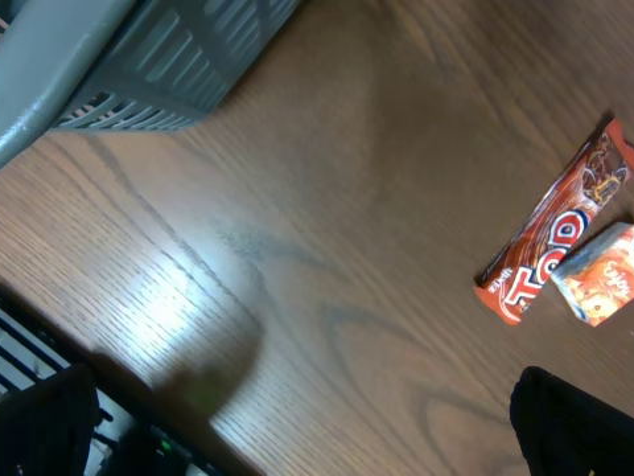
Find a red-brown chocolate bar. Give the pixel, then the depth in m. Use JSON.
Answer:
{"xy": [558, 225], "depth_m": 0.348}

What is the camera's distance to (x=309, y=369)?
37.9 centimetres

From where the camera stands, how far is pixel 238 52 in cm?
26.7

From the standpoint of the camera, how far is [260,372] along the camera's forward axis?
0.378 meters

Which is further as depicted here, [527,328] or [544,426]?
[527,328]

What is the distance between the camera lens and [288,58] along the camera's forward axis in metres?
0.347

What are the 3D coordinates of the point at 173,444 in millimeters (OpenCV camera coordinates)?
(-121, 175, 356)

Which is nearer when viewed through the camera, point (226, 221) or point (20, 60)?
point (20, 60)

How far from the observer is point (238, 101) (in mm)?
350

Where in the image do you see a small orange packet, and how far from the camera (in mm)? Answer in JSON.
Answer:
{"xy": [616, 273], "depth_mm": 341}

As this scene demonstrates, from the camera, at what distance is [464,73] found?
353mm

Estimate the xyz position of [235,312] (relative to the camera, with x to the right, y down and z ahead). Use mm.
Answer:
(-71, 65, 371)

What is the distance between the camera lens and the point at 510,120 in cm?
35.8

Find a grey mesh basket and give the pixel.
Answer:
(143, 66)

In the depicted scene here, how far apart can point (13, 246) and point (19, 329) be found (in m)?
0.071

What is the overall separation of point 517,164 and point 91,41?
0.339 meters

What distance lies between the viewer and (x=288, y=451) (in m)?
0.387

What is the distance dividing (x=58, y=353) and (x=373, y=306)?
0.270 metres

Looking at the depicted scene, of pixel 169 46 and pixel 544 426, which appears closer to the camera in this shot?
pixel 544 426

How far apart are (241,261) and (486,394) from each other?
24.9 cm
